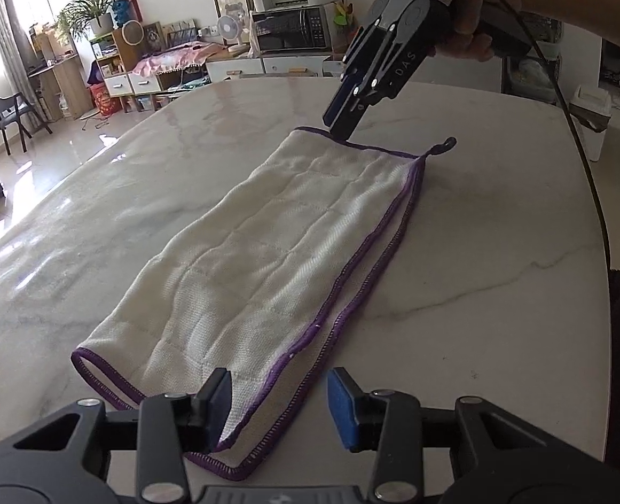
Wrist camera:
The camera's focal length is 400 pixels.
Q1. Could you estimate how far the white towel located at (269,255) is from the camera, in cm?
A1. I'd estimate 26.0cm.

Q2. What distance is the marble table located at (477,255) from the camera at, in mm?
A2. That's 243mm.

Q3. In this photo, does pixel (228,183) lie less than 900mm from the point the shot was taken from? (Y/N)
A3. Y.

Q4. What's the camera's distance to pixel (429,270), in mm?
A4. 240mm or so.

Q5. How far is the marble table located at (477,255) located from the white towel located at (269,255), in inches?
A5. 5.4in

